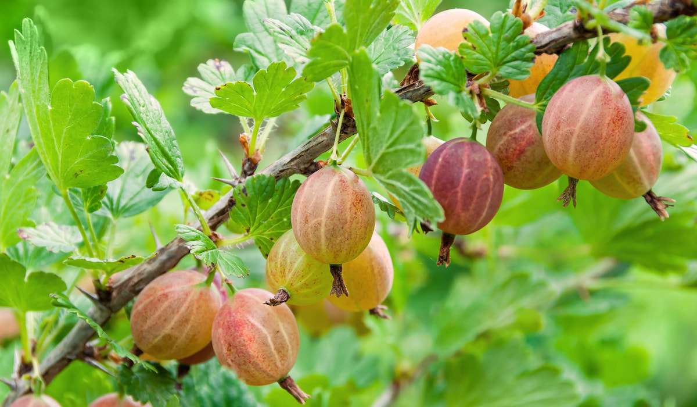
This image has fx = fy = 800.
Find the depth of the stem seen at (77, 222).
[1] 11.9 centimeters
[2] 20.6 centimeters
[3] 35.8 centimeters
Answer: 2
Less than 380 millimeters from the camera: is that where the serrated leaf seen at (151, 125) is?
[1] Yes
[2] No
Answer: 1
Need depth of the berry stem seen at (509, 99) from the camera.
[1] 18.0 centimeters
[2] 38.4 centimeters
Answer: 1
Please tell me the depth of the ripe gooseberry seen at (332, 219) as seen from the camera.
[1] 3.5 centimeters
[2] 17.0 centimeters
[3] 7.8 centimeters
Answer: 2
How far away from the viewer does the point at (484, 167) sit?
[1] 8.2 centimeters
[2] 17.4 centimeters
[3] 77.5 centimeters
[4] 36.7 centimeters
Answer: 2
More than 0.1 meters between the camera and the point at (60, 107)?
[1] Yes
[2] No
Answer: 1
